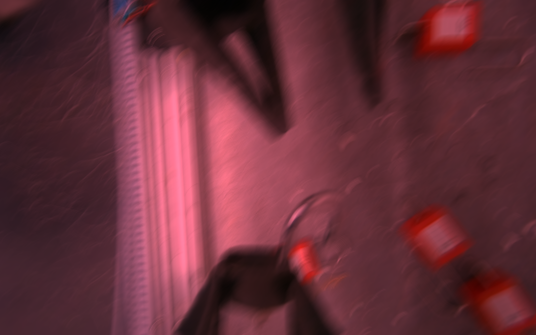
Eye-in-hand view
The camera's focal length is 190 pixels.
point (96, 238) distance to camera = 30 cm.
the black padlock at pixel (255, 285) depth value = 8 cm.
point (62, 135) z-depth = 32 cm.
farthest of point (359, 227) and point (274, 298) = Point (359, 227).
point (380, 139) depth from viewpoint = 23 cm.
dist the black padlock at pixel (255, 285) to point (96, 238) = 34 cm.
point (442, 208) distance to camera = 22 cm.
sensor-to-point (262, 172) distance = 26 cm.
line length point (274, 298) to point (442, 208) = 25 cm.
